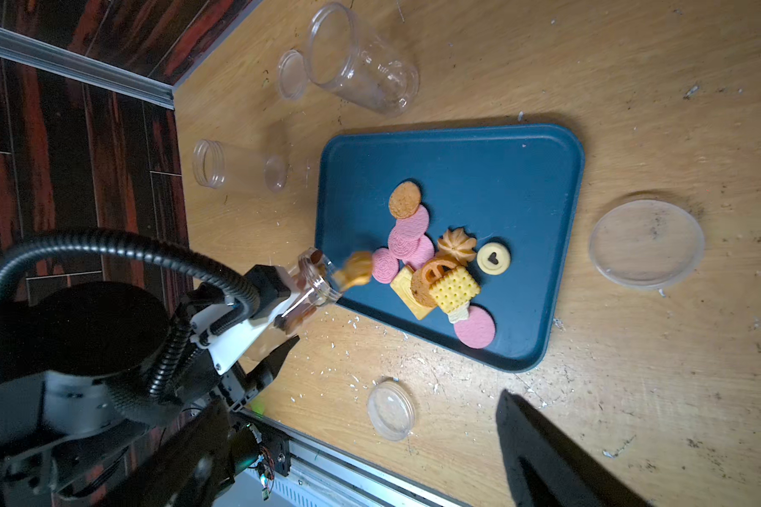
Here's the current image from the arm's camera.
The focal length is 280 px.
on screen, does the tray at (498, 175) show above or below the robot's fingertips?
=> above
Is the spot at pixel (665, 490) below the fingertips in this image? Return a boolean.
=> true
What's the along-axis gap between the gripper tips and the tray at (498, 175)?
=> 22.0 centimetres
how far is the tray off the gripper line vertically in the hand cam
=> up: 2.5 centimetres
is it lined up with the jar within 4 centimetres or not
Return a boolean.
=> false
